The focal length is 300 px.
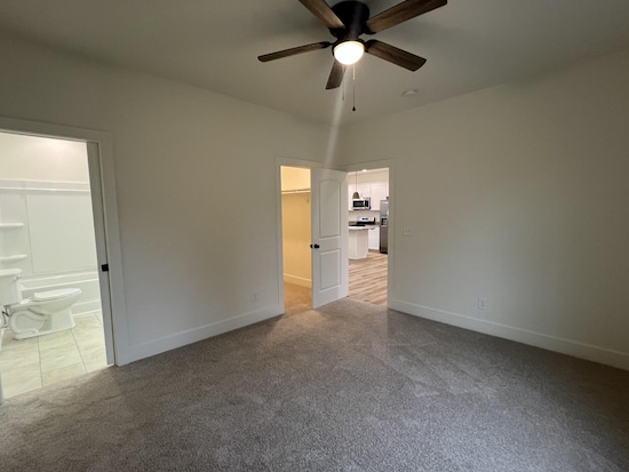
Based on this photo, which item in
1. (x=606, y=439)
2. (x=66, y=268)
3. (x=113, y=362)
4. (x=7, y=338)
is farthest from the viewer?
(x=66, y=268)

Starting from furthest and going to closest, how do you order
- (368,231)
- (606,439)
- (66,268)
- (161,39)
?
(368,231)
(66,268)
(161,39)
(606,439)

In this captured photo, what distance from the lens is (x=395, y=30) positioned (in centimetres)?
216

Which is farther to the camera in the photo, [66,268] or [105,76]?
[66,268]

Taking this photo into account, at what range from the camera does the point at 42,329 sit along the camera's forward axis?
345cm

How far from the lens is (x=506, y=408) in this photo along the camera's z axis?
82.0 inches

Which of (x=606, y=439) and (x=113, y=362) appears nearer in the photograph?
(x=606, y=439)

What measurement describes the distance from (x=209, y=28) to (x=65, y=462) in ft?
9.27

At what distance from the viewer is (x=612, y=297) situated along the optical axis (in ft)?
8.74

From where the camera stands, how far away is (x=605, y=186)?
8.70 feet

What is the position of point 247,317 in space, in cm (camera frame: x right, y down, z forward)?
(-82, 99, 359)

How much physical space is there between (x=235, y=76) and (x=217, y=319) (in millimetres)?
2515

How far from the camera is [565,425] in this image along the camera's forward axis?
1.92 metres

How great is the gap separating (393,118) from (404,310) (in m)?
2.57

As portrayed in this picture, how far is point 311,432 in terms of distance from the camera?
72.7 inches

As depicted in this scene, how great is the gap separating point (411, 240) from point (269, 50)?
8.96 ft

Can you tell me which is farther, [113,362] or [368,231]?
[368,231]

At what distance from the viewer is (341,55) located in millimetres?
1893

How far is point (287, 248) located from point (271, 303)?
2.11 metres

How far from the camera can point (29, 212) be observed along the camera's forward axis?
4.02 m

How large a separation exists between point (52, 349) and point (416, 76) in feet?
15.1

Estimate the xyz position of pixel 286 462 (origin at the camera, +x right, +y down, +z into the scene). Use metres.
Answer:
(-0.16, 1.26, 1.62)

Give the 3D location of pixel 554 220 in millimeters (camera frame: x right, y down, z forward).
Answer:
(2297, -149, 2913)
